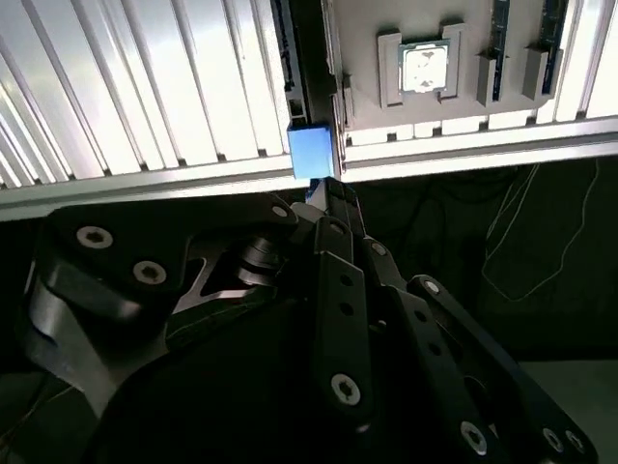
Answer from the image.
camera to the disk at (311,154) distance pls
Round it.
Seen from the camera, the disk at (311,154) lies at a depth of 19 centimetres.
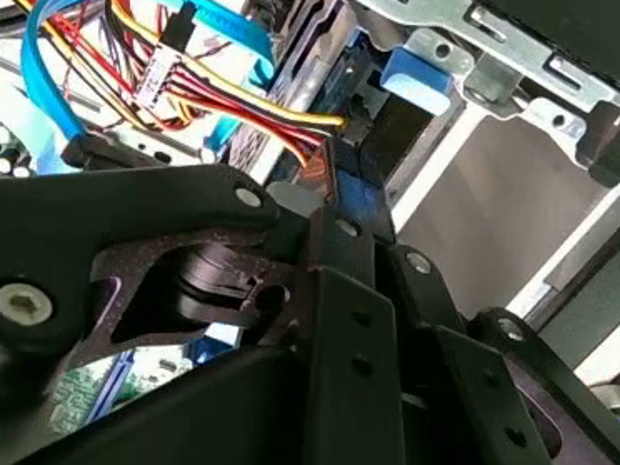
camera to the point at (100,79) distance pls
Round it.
Seen from the camera, the point at (100,79) lies at a depth of 24 centimetres.
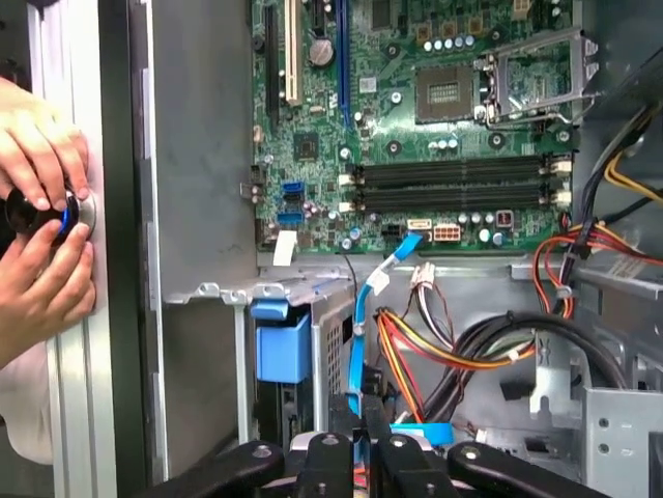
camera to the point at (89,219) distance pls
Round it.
Seen from the camera, the point at (89,219) lies at a depth of 42 centimetres.
